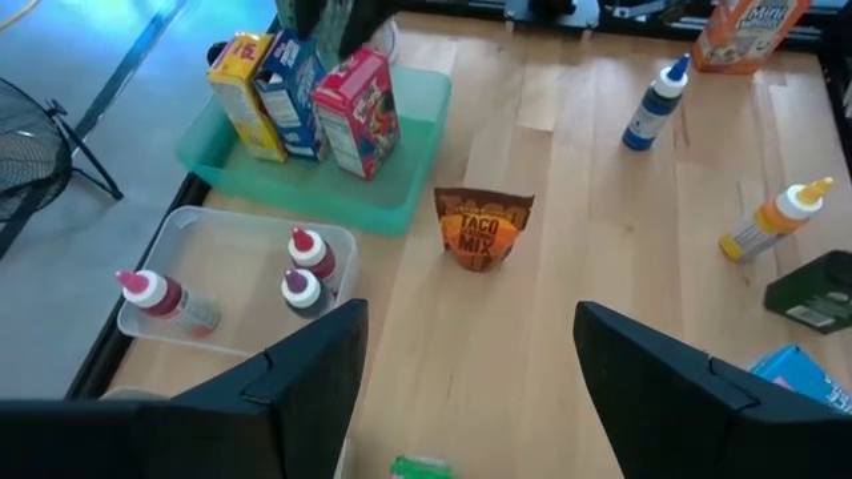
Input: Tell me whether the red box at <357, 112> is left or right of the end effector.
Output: left
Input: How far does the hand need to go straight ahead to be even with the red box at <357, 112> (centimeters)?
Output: approximately 33.2 centimeters
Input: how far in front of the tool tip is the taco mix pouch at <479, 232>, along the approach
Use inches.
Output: approximately 10.5 inches
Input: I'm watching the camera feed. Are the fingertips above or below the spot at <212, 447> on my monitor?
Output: above
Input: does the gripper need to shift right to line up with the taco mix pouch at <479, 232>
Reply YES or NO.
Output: YES
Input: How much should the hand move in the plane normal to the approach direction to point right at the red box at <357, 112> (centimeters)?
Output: 8.1 centimeters left and 3.3 centimeters up
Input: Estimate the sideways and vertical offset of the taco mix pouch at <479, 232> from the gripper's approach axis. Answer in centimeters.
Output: 3.3 centimeters right and 6.6 centimeters down
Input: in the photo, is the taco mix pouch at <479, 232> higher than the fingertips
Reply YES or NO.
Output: YES
